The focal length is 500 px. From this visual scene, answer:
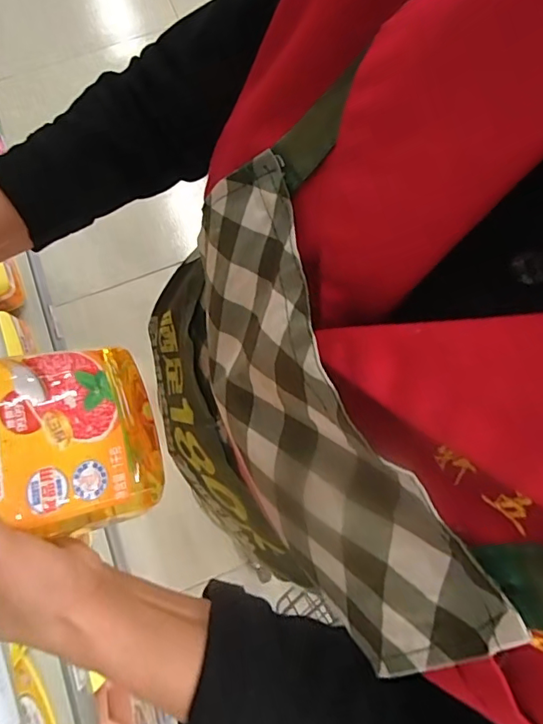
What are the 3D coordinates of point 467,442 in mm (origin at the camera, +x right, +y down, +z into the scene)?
(58, 21, 183)

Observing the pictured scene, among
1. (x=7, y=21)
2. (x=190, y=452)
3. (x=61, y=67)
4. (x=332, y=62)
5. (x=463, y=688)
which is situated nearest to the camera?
(x=332, y=62)

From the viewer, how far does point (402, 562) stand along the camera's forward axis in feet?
0.715

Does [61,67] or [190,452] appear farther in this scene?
[61,67]

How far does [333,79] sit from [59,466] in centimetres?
23.4

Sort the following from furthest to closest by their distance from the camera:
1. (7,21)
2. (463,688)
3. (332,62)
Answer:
(7,21) > (463,688) > (332,62)

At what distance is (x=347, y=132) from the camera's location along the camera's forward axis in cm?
18.7

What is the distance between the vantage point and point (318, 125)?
21.1cm

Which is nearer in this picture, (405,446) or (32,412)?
(405,446)

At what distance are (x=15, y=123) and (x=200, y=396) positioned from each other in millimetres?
1427

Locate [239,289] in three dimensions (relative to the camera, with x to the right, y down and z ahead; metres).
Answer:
(-0.018, -0.039, 0.253)

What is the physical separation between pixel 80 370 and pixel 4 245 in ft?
0.298

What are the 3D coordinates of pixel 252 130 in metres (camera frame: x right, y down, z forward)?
(-0.010, -0.115, 0.232)

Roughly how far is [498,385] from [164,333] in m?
0.341

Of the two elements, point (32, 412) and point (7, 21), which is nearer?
point (32, 412)

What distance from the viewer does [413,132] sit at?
0.569ft

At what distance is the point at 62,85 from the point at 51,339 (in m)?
0.857

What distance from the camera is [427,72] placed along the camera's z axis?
166mm

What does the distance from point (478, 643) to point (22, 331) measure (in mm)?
1127

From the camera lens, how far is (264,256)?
9.37 inches

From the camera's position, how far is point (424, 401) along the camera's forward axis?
7.48 inches

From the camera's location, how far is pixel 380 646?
0.251 metres

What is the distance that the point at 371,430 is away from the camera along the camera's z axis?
0.220 m
